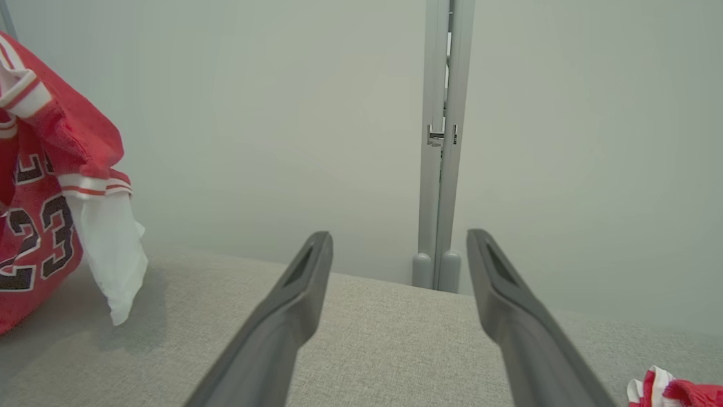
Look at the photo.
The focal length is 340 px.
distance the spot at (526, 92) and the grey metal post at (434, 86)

14.9 cm

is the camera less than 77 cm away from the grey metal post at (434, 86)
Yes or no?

yes

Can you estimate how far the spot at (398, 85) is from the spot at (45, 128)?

46.3 cm

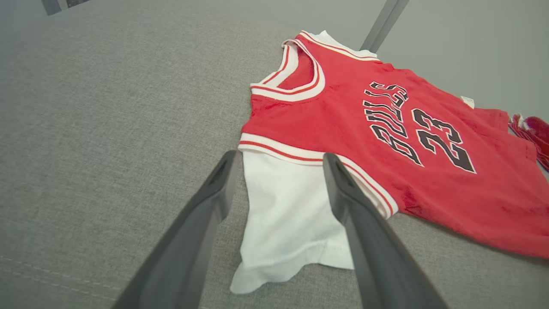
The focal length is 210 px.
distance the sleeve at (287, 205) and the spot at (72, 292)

14.2 cm

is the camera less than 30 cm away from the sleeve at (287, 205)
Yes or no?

yes

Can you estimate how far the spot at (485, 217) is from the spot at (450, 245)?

6.7 cm

